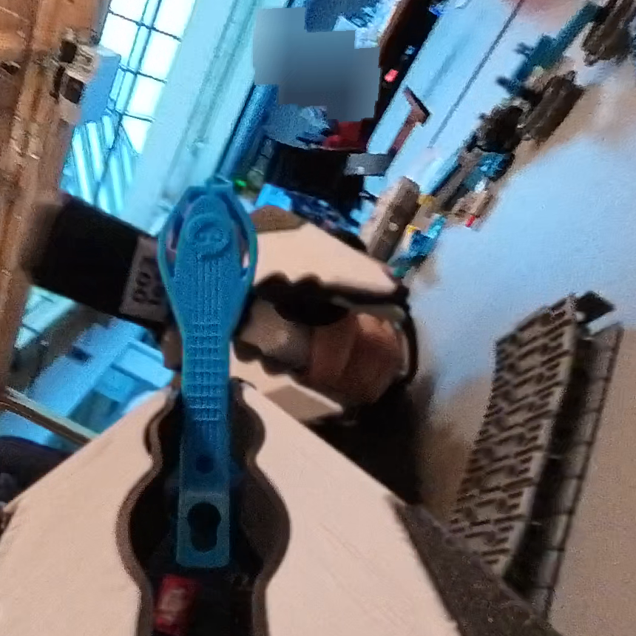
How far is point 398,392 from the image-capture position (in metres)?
0.36

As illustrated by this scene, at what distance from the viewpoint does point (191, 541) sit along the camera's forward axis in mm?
130

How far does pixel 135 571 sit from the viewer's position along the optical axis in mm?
75

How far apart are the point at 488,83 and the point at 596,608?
0.63 m

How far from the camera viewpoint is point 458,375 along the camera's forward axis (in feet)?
1.07

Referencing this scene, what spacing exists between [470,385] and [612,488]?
0.13 m

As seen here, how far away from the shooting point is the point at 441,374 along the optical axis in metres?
0.35

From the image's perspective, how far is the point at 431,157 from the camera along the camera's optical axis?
0.78 metres

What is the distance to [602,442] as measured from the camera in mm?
195

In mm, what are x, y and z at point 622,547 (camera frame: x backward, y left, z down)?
(-161, -77, 62)

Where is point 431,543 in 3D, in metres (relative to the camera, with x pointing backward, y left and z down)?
(-0.086, -0.016, 0.034)

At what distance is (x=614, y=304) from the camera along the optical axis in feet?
0.79

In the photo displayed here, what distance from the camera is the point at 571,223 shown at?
31.7 centimetres

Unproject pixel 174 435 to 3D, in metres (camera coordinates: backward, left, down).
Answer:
(-0.122, 0.031, 0.026)
